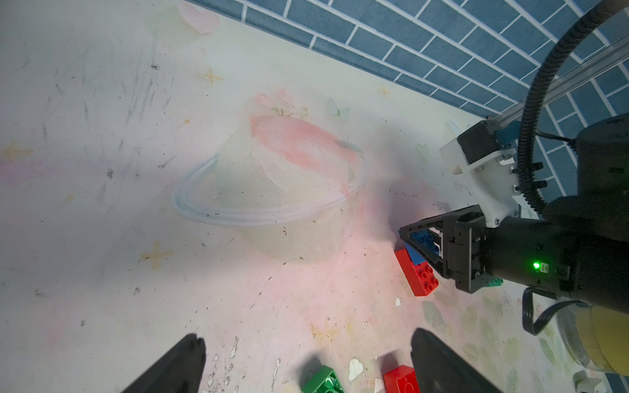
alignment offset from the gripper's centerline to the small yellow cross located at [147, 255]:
Left by 14.2 centimetres, down by 3.4 centimetres
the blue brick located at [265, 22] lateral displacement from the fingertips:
Left by 6.9 centimetres
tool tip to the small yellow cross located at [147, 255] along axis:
9.5 centimetres
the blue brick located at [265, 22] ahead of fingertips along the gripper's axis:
39.3 centimetres
